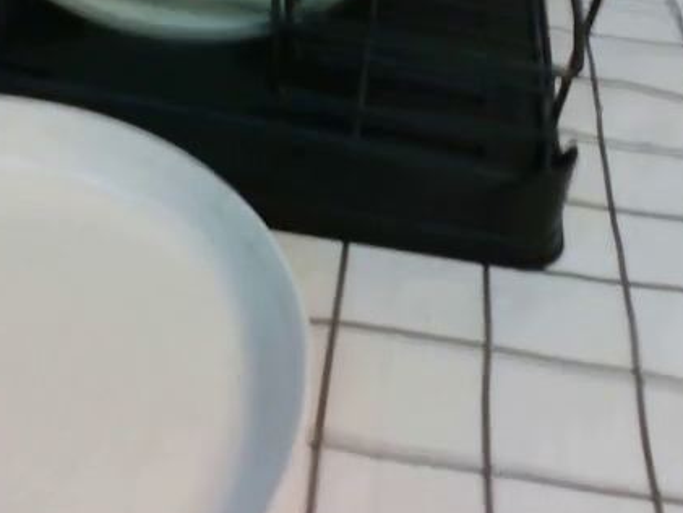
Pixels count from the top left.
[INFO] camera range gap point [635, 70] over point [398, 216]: 10.6 centimeters.
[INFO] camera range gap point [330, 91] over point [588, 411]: 6.3 centimeters.
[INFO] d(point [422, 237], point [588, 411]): 7.7 centimeters.
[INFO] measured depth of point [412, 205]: 32.0 centimeters.
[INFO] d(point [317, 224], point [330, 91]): 5.8 centimeters.
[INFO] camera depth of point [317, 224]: 32.1 centimeters.
